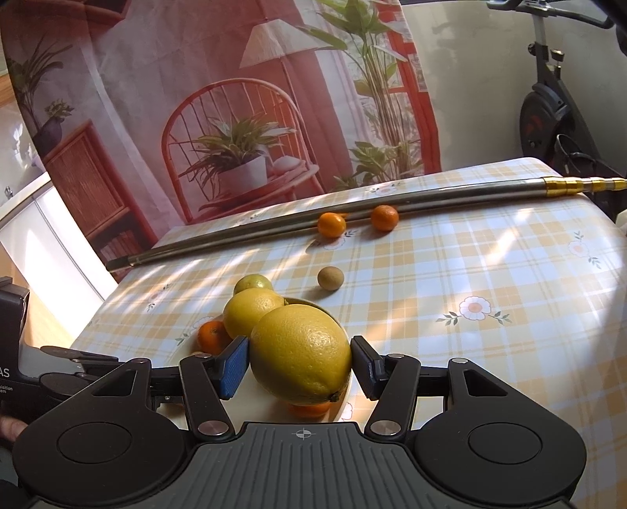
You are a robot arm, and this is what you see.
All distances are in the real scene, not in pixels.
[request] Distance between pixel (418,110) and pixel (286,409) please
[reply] Approximately 39.5 inches.
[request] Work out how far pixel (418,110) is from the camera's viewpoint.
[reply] Roughly 33.0 inches from the viewpoint.
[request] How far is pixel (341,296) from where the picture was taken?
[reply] The camera is 12.3 inches from pixel (341,296).
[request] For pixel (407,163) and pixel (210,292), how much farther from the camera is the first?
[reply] Around 20.1 inches deeper.
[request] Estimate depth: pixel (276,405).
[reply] 8.9 inches or so.
